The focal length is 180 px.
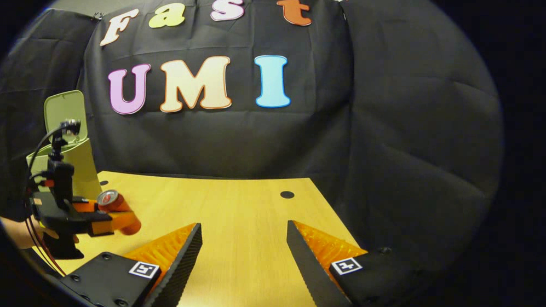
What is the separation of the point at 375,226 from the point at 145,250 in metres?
0.956

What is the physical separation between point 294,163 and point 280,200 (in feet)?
1.055

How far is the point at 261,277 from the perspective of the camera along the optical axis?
0.298m

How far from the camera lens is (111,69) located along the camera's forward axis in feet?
2.010

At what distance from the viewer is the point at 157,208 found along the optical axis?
0.499 metres

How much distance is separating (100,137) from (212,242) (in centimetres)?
98.7

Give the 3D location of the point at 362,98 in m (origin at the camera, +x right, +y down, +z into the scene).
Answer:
(0.461, -0.306, 0.790)

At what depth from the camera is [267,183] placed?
774 millimetres

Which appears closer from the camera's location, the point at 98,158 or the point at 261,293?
the point at 261,293

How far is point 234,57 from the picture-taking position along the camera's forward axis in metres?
0.746

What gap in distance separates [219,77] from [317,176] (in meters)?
0.756

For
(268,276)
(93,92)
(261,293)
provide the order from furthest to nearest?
(93,92), (268,276), (261,293)

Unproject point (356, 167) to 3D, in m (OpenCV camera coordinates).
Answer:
(0.451, 0.076, 0.896)

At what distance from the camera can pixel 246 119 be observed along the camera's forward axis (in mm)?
814

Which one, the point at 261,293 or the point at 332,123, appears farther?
the point at 332,123

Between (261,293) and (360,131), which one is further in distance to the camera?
(360,131)

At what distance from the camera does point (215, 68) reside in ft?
2.439

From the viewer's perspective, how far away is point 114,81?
0.637 meters

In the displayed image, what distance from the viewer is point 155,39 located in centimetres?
63.8

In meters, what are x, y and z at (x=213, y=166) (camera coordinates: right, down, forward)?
(-0.293, 0.072, 0.854)

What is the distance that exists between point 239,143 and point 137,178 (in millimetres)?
559

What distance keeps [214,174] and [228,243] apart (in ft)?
1.722

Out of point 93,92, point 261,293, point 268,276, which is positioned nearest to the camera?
point 261,293
